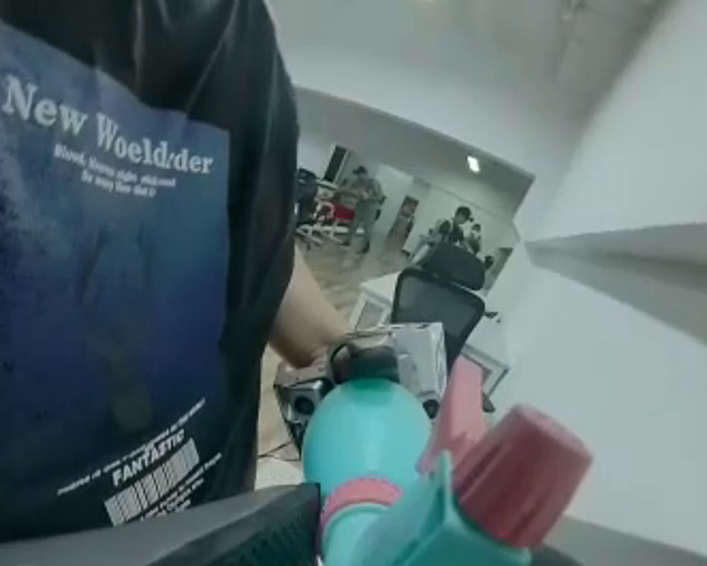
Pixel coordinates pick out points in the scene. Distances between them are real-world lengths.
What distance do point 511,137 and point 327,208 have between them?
3551 mm

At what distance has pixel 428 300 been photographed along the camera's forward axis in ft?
5.106

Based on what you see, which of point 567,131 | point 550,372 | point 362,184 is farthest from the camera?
point 362,184

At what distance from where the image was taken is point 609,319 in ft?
2.725

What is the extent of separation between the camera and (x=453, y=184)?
19.652 feet

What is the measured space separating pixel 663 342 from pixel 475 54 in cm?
358.2

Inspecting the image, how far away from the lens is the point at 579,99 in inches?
101.80

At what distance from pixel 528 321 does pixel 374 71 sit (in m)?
3.303

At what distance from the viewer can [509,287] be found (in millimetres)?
2950

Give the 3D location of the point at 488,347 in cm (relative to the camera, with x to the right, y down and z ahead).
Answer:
(80.3, 37.0, 179.0)

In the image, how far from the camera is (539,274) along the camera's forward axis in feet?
7.315

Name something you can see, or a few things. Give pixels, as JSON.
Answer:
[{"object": "pink collar", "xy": [362, 496]}]

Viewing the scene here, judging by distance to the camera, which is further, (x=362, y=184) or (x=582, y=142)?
(x=362, y=184)

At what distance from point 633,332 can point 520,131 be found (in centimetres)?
290.2

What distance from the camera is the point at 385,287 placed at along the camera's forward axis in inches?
80.49

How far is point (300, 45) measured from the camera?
3890 millimetres

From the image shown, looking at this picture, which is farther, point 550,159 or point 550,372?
point 550,159

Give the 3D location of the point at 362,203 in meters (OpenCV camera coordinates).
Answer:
(0.157, -1.499, 6.072)
